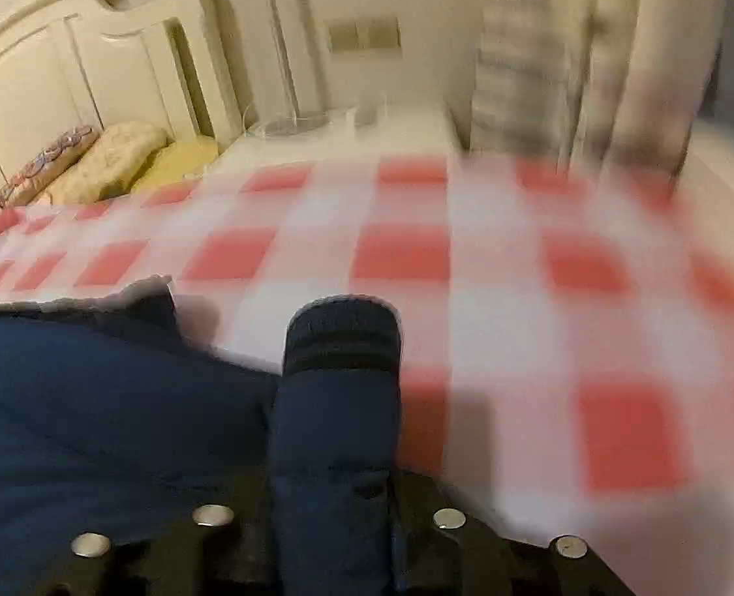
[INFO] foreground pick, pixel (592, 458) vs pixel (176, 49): pixel (592, 458)
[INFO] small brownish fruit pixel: no small brownish fruit in this image
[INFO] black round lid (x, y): not in view
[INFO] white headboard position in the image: (68, 57)
